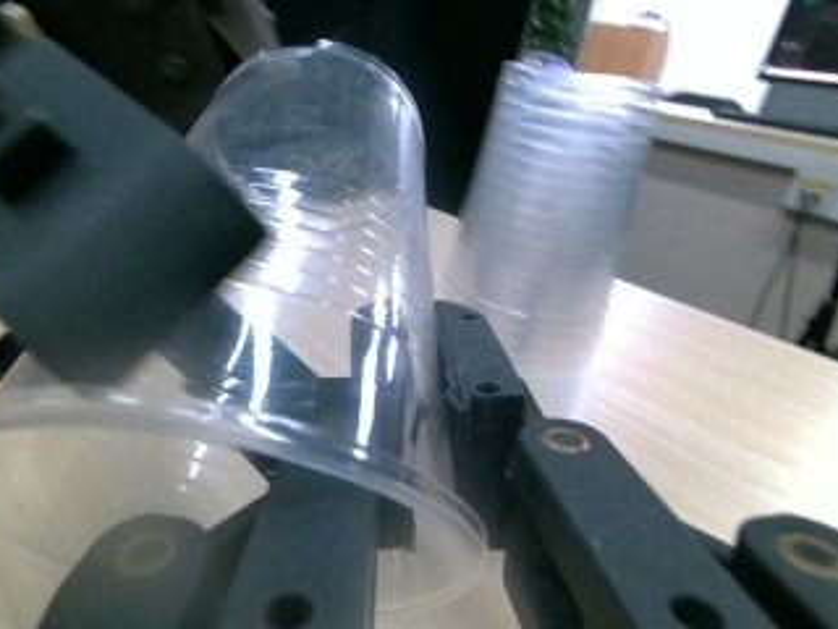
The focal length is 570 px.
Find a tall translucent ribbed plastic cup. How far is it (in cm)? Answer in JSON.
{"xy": [546, 210], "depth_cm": 18.1}
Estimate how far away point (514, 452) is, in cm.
7.2
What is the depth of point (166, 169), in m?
0.052
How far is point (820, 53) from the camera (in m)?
1.449
